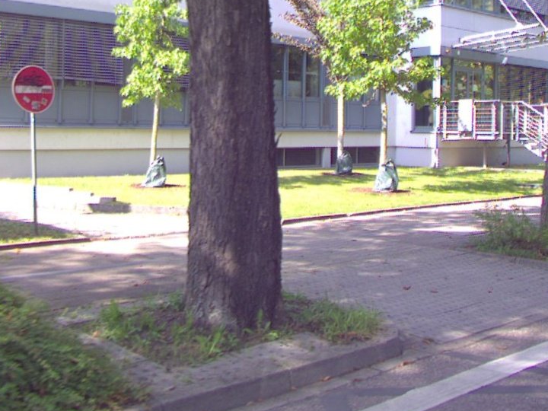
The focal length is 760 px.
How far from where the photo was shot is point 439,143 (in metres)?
26.9

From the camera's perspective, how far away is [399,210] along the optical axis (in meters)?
13.9

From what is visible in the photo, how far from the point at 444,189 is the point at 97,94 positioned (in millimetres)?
8666

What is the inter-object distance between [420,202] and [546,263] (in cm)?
551

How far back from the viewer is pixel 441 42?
2650 cm

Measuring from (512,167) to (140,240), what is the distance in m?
18.6

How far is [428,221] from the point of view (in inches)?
491

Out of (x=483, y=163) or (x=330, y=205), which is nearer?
(x=330, y=205)

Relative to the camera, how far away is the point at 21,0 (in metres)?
16.8

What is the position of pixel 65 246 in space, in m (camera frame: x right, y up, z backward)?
(-2.47, -0.48, -8.84)

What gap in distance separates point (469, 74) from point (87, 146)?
15482 millimetres

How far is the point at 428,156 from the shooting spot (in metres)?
27.3

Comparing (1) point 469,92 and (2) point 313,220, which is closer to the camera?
(2) point 313,220

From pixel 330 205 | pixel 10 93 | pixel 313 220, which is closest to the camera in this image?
pixel 10 93

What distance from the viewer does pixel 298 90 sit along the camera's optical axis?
2424 centimetres

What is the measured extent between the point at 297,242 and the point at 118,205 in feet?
16.5

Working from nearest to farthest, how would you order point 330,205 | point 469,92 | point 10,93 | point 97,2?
point 10,93 < point 330,205 < point 97,2 < point 469,92

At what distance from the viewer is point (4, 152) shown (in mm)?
17039

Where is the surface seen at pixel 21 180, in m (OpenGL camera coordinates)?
(-5.59, 0.50, -16.26)

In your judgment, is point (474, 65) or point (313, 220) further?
point (474, 65)

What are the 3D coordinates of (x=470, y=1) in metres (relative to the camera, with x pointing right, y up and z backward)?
(7.10, 7.13, -27.96)

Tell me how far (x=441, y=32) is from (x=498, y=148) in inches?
213

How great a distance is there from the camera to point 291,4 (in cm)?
2348
